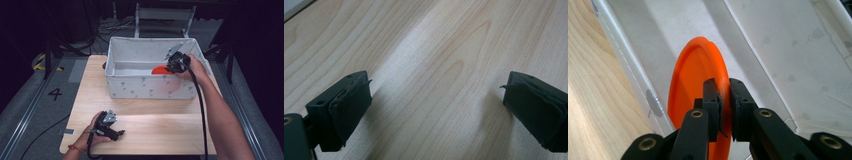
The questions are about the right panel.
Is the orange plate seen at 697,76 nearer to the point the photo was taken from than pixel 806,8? yes
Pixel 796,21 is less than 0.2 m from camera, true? no
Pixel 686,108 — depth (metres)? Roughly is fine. About 0.20 m from the camera.
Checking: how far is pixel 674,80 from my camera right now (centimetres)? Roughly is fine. 22 cm.
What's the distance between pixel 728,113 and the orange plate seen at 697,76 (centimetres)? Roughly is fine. They're about 11 cm apart.
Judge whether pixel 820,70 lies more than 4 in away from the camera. yes
